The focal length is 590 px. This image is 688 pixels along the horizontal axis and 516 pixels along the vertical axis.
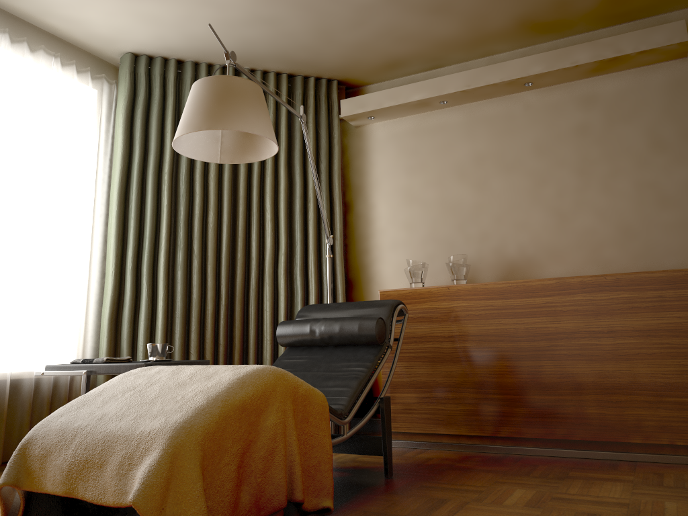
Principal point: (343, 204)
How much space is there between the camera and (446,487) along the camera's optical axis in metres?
2.41

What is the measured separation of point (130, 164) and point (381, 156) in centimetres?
172

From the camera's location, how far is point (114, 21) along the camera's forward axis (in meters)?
3.52

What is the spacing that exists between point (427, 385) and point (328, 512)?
1.44 meters

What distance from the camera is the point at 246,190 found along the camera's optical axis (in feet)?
13.0

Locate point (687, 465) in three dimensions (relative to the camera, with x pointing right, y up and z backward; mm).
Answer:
(1578, -1197, -2725)

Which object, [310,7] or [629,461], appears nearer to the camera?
[629,461]

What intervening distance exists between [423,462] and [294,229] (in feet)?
5.62

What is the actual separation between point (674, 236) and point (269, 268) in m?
2.43

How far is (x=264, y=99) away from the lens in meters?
2.58

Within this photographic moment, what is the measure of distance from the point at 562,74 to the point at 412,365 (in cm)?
198

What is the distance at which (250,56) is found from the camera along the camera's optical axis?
13.1 ft

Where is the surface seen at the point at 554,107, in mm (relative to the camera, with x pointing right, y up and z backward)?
(1343, 621, -3783)

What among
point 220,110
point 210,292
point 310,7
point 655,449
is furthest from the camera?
point 210,292

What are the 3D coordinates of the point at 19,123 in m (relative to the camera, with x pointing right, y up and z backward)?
(-1.78, 0.44, -3.26)

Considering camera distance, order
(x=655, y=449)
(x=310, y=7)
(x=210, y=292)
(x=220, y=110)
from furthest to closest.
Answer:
(x=210, y=292) → (x=310, y=7) → (x=655, y=449) → (x=220, y=110)

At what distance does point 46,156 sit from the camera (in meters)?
3.41

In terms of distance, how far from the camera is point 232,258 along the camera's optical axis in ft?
12.8

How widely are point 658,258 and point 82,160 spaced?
11.2ft

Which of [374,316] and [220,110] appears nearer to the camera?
[220,110]

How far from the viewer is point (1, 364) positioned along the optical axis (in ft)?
9.87

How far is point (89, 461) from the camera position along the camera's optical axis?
162cm

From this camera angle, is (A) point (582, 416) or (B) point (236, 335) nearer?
(A) point (582, 416)
